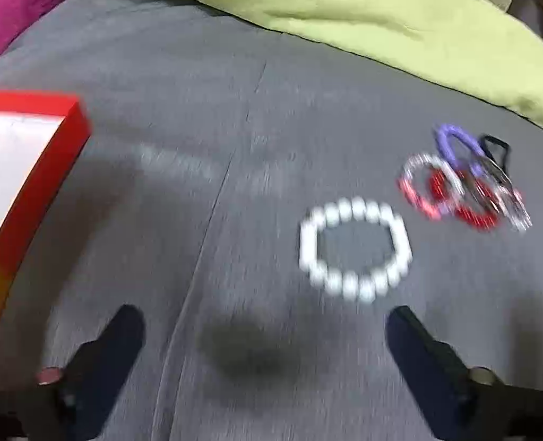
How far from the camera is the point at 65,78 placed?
0.727 ft

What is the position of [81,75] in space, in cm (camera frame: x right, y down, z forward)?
(-16.3, -12.5, 22.6)

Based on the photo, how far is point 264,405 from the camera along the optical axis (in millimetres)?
125

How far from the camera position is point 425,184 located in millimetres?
213

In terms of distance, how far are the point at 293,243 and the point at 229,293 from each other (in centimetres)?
4.4

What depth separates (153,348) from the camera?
0.13 metres

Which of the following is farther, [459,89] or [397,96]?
[459,89]

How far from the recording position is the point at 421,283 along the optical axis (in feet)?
0.55

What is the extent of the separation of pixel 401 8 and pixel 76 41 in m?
0.35

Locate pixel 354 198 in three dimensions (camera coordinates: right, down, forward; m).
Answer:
(0.050, -0.013, 0.194)

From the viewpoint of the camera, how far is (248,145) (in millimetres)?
206

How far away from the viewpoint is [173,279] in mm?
150

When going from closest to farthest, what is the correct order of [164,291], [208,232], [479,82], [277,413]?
[277,413]
[164,291]
[208,232]
[479,82]

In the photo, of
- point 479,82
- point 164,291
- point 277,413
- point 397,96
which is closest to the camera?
point 277,413

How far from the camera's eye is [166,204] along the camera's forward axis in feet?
0.57

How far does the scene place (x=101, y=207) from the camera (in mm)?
164

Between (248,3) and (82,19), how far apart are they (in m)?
0.20

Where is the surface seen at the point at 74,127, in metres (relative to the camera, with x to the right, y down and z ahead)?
(-0.119, -0.056, 0.165)

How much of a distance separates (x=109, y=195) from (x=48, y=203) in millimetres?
39

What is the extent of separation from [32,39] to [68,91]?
0.15m

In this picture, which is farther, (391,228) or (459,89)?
(459,89)

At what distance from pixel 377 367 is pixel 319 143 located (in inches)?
5.76

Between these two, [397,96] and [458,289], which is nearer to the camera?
[458,289]
